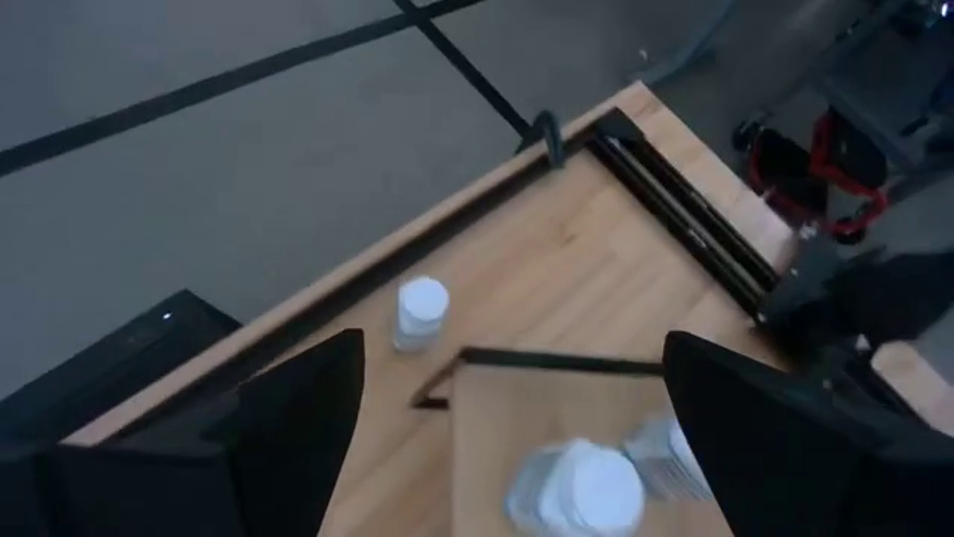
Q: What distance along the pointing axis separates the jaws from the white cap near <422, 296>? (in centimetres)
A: around 27.9 cm
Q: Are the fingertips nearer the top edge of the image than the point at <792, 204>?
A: no
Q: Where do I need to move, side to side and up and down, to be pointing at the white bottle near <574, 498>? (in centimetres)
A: 3.4 cm right; 12.2 cm down
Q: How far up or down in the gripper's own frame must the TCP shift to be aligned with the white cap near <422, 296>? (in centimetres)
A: 10.1 cm down
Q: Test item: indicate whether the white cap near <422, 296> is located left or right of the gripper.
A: left
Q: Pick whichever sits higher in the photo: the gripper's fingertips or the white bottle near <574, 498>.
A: the gripper's fingertips
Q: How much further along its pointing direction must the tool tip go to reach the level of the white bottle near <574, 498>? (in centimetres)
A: around 8.1 cm
